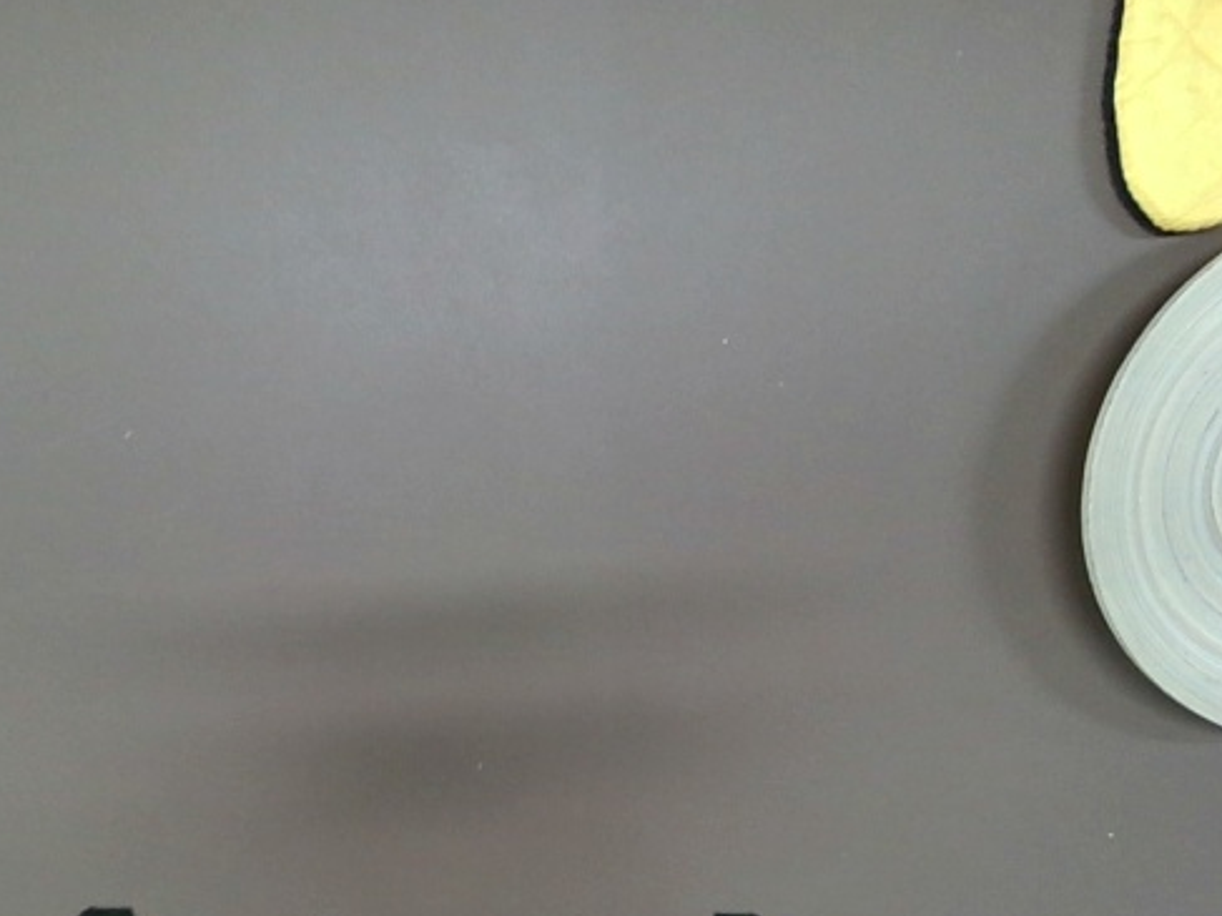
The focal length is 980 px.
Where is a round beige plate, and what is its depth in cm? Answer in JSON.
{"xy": [1188, 450], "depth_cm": 52.4}
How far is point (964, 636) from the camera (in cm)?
56.2
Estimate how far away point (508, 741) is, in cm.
57.2
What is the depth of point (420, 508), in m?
0.551
